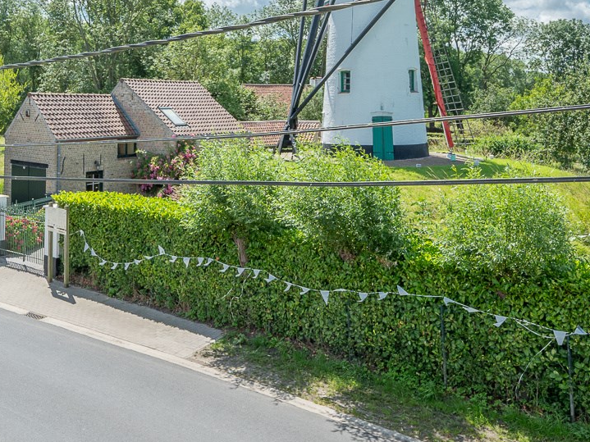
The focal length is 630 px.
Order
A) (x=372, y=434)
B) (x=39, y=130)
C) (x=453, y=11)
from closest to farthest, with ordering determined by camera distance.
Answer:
1. (x=372, y=434)
2. (x=39, y=130)
3. (x=453, y=11)

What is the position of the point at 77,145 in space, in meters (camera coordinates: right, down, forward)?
(-8.04, -2.87, 22.62)

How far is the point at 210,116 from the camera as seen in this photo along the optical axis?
82.0 ft

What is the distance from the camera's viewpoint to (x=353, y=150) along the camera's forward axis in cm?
1152

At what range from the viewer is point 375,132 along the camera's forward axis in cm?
2361

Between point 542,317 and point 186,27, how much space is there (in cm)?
3507

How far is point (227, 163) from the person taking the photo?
38.7 feet

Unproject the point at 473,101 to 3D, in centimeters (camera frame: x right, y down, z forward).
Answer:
(1302, -921, 4716)

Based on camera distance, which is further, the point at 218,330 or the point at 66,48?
the point at 66,48

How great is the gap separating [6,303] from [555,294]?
11.7 m

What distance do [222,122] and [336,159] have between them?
47.8 feet

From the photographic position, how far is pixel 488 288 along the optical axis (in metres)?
10.5

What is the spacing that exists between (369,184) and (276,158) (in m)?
7.96

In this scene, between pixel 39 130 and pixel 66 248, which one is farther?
pixel 39 130

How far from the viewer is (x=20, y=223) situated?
1853 centimetres

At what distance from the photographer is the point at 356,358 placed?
1201 cm

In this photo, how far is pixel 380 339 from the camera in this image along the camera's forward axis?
11.5 meters

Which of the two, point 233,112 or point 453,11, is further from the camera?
point 453,11

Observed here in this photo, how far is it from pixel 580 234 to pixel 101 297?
12077 mm

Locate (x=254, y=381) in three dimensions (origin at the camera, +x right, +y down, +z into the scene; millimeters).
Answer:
(-748, 2600, 11476)

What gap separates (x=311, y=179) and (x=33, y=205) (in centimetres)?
1294

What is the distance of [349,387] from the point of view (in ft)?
36.8

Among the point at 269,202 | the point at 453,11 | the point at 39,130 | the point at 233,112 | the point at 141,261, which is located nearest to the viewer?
the point at 269,202
